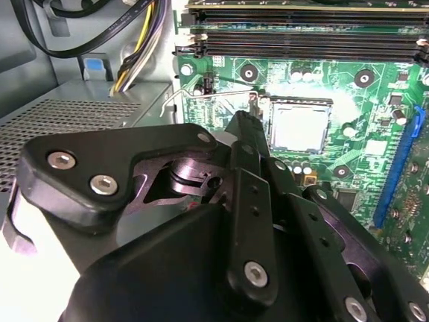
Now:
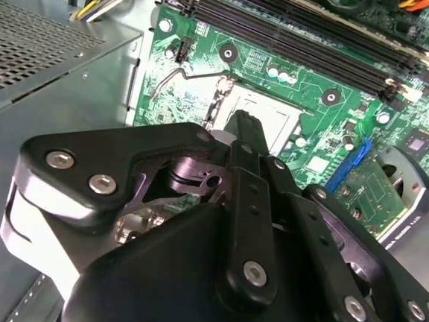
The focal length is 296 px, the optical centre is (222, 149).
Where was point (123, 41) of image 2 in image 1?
[157, 95]
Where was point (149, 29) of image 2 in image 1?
[175, 77]
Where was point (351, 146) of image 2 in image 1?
[404, 119]
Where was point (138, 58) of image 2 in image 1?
[174, 104]
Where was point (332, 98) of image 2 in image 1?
[366, 79]
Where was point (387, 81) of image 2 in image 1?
[419, 42]
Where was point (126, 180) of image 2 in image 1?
on the gripper
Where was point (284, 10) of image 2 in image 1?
[286, 16]
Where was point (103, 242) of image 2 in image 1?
on the gripper
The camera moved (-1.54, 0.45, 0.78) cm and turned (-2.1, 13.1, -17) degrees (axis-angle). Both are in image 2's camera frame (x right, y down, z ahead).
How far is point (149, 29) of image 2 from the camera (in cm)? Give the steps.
In image 1: (175, 77)
Lens distortion: small
With the camera's turn undone = (175, 77) rotated by (2.1, -13.1, 17) degrees = (129, 39)
Parallax in x = 129 - 149 = -20 px
Pixels from centre = 129 - 222 = -93 px
Depth = (focal length * move right - pixels from centre * move ahead) / parallax = (296 * (-1.54) - (-93) * 0.78) / (-20) = (-455.84 - (-72.54)) / (-20) = -383.3 / (-20) = 19.2 cm
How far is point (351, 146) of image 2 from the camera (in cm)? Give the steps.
In image 1: (404, 119)
Lens distortion: small
With the camera's turn undone = (404, 119) rotated by (2.1, -13.1, 17) degrees = (324, 152)
Parallax in x = 324 - 351 = -27 px
Pixels from centre = 324 - 222 = 102 px
Depth = (focal length * move right - pixels from centre * move ahead) / parallax = (296 * (-1.54) - 102 * 0.78) / (-27) = (-455.84 - 79.56) / (-27) = -535.4 / (-27) = 19.8 cm
